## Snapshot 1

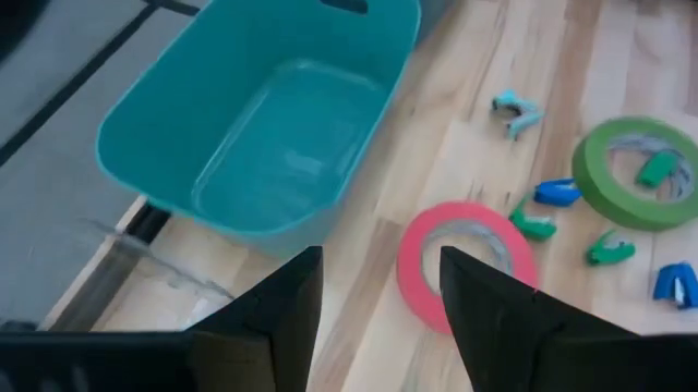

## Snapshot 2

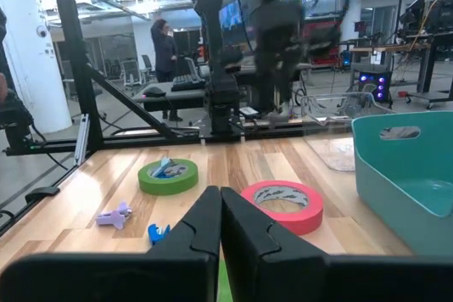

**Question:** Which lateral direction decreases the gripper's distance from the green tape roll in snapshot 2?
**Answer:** Left.

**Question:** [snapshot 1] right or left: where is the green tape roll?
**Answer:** Right.

